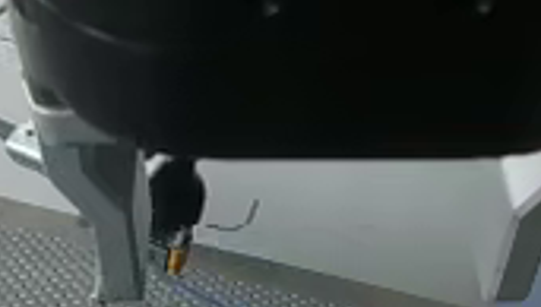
The photo places the point at [298, 210] at a depth of 5 feet.
Looking through the camera, the point at [20, 185] is about 5 feet away.
The z-distance from the camera to the point at [295, 210] is 5 feet.
The estimated depth of the point at [39, 194] from the camera is 5 feet.
The point at [276, 197] lies at roughly 5 feet from the camera.
The point at [20, 185] and the point at [292, 280] are 2 feet apart.
